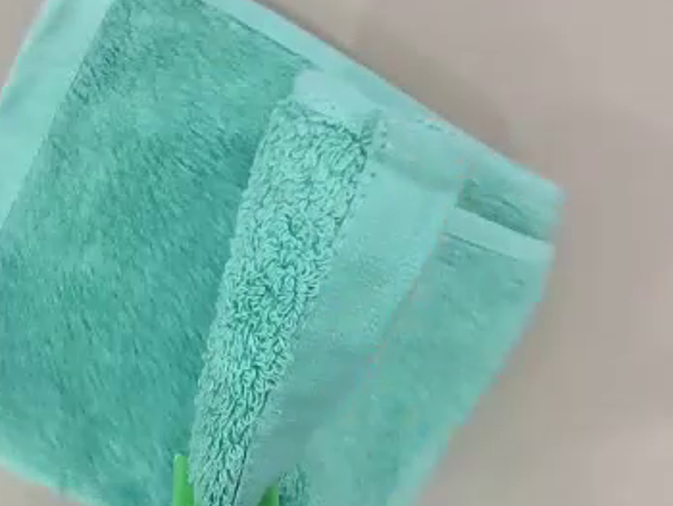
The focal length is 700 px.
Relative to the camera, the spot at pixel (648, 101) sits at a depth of 23.0 centimetres.
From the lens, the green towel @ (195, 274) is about 20.4 centimetres away.
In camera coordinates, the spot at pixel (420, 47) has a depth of 21.7 centimetres.
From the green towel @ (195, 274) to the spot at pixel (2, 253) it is 6.2 centimetres.
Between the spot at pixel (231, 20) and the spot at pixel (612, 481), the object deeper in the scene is the spot at pixel (612, 481).
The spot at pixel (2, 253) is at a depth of 20.0 centimetres.
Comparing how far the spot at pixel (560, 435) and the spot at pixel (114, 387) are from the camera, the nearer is the spot at pixel (114, 387).
